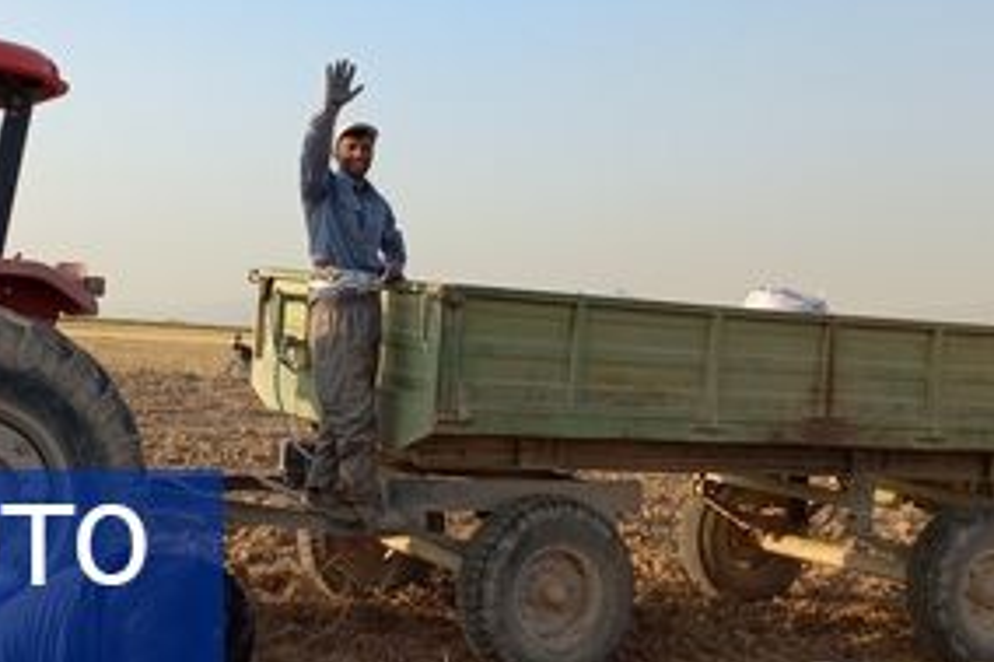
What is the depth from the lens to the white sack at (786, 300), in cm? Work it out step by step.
Edge pixels: (744, 297), (829, 306)
Real span parallel to the image plane: about 38.2 cm
Apparent span = sqrt((829 - 744)^2 + (306 - 297)^2) = 85 px
Focal length: about 1520 px
Distance from the camera = focal length * real span / apparent span = 1520 * 38.2 / 85 = 683.1 cm
